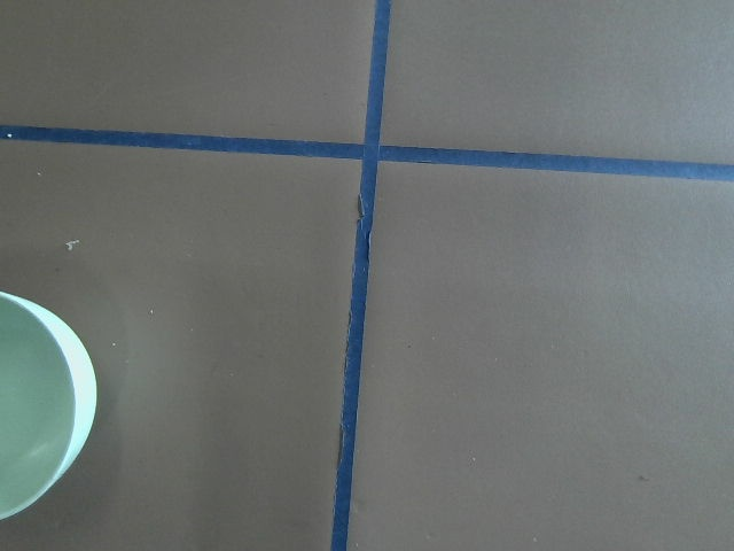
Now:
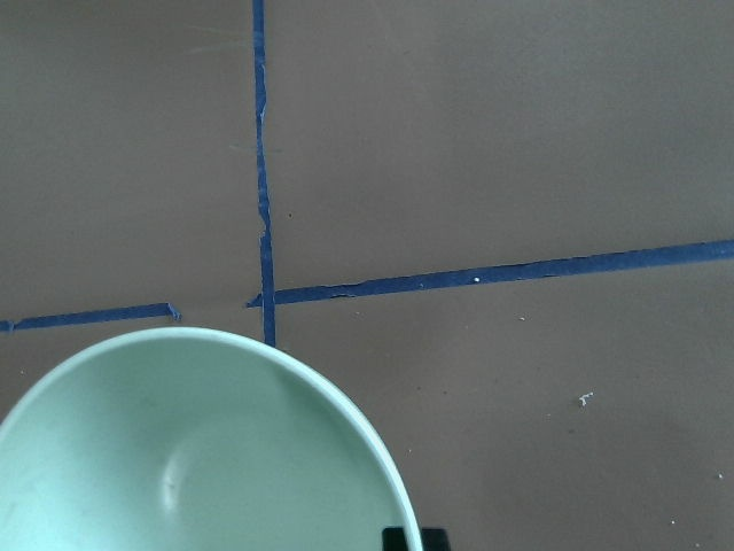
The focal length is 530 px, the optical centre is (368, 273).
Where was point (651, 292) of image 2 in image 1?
[136, 166]
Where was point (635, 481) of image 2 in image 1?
[95, 311]
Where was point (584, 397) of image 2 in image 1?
[71, 243]
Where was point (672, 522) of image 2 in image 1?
[113, 344]
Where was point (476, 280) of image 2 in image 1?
[9, 136]
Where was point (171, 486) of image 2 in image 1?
out of view
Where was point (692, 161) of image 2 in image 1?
[184, 69]
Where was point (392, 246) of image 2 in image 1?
out of view
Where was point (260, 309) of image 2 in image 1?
out of view
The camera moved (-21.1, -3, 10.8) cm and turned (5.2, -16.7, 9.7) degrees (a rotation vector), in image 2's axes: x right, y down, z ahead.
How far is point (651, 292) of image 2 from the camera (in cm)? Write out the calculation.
Same point in image 1: (136, 166)
Lens distortion: small
With the camera's turn undone = (136, 166) rotated by (-5.2, 16.7, -9.7) degrees = (295, 246)
Disparity in x = 295 - 651 = -356 px
Pixels from centre = 295 - 368 = -73 px
Depth = (focal length × move right - pixels from centre × move ahead) / disparity = (530 × (-21.1) - (-73) × 10.8) / (-356) = (-11183 - (-788.4)) / (-356) = -10394.6 / (-356) = 29.2 cm
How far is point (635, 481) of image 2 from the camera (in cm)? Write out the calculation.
Same point in image 1: (95, 311)
Lens distortion: small
With the camera's turn undone = (95, 311) rotated by (-5.2, 16.7, -9.7) degrees = (279, 384)
Disparity in x = 279 - 635 = -356 px
Pixels from centre = 279 - 368 = -89 px
Depth = (focal length × move right - pixels from centre × move ahead) / disparity = (530 × (-21.1) - (-89) × 10.8) / (-356) = (-11183 - (-961.2)) / (-356) = -10221.8 / (-356) = 28.7 cm
